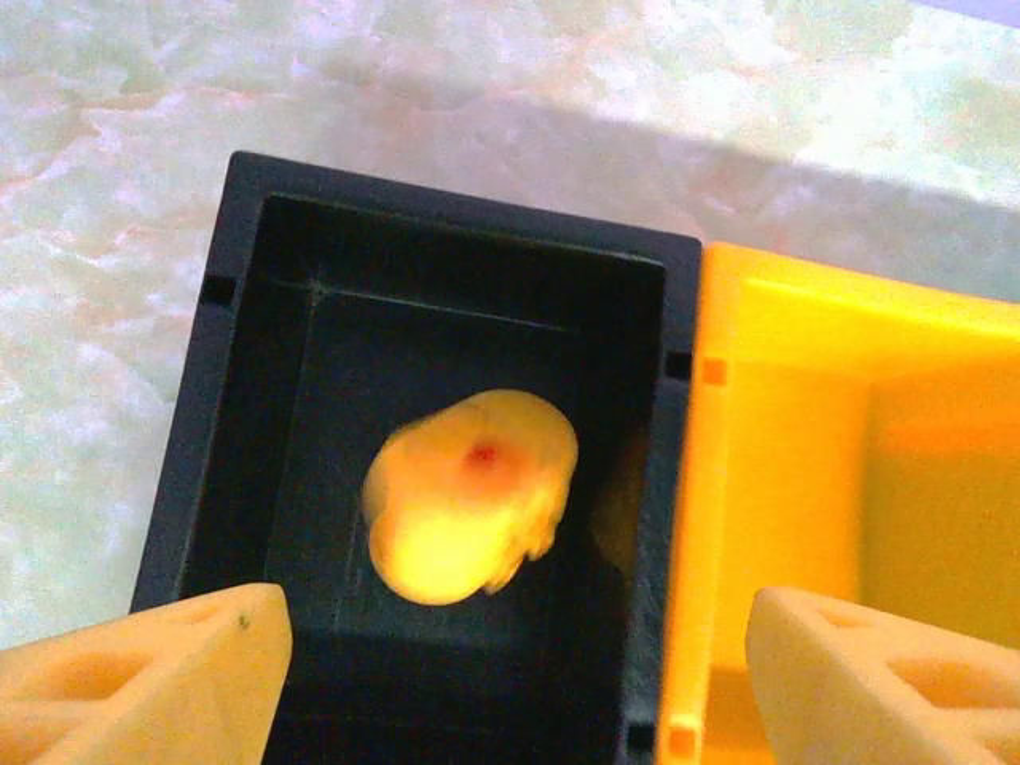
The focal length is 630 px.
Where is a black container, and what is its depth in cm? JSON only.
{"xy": [367, 302], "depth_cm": 22.4}
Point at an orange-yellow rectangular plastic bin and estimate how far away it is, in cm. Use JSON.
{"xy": [851, 450], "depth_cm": 24.6}
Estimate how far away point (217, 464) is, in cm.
14.5
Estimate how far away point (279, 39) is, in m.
0.234
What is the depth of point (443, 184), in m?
0.237
